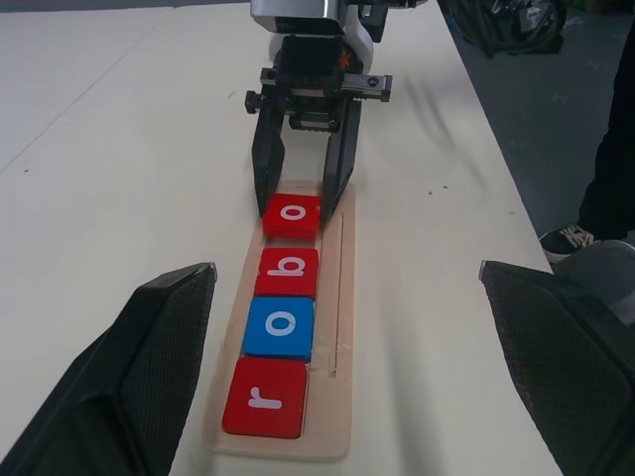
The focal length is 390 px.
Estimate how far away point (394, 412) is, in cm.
16.2
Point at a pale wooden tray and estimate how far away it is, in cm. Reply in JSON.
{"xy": [324, 440], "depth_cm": 15.2}
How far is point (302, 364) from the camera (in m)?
0.168
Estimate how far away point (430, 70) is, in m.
0.383
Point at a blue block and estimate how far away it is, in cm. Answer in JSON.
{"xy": [279, 331], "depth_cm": 18.0}
